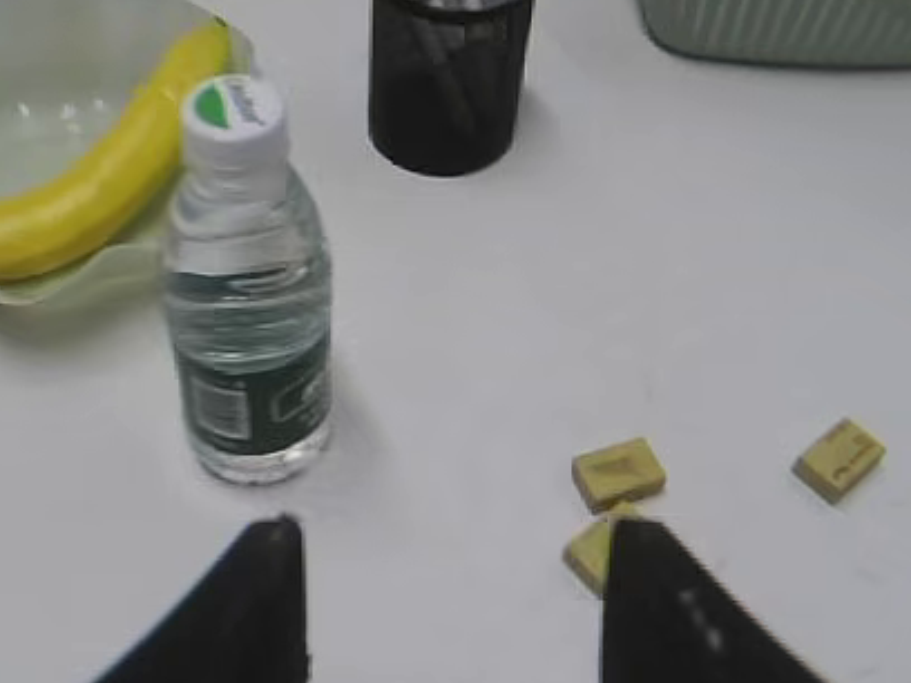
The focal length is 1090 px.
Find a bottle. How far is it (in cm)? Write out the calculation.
Pixel: (246, 255)
Edge pixels: (164, 280), (329, 280)
Apparent size = 329 - 164 = 165 px
Real size ≈ 5.4 cm
Distance from the camera = focal length × real size / apparent size = 1090 × 5.4 / 165 = 35.7 cm
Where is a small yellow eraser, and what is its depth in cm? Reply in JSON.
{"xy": [847, 454], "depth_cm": 44.5}
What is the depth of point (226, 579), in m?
0.101
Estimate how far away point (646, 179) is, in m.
0.566
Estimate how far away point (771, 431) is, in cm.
46.5
